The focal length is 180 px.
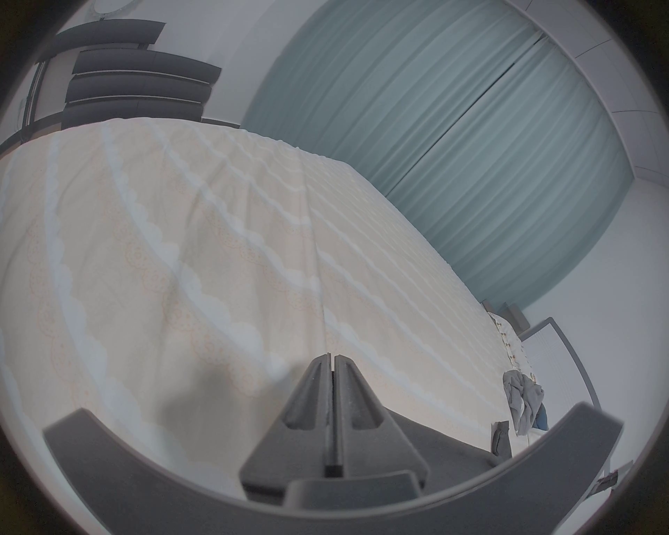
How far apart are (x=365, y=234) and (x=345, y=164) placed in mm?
841

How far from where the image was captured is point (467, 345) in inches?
14.52

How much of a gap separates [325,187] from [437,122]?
1282 mm

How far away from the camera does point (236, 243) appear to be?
151 mm

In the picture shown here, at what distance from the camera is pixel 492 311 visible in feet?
3.944

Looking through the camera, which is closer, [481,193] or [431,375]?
[431,375]

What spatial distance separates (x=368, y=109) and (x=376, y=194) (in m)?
0.862

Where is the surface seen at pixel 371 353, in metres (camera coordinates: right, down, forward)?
(0.037, 0.085, 0.167)

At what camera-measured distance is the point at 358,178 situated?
88.4 cm

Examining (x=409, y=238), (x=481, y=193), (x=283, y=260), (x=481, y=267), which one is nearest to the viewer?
(x=283, y=260)

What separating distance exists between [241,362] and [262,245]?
0.111 meters

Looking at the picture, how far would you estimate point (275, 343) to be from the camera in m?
0.116

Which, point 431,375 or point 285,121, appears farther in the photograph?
point 285,121

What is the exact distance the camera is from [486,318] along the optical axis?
892mm

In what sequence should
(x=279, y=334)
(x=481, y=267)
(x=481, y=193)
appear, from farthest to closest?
(x=481, y=267), (x=481, y=193), (x=279, y=334)

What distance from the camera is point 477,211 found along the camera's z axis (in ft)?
3.645

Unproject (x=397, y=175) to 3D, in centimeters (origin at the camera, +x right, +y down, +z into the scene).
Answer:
(47.6, -69.3, 121.7)

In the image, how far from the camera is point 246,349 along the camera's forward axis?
4.00 inches

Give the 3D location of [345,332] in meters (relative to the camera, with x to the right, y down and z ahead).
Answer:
(0.011, 0.061, 0.165)

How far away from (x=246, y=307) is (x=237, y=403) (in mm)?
64

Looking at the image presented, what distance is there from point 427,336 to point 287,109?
198.6 centimetres

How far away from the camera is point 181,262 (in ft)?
0.346

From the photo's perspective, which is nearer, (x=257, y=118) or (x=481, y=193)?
(x=481, y=193)
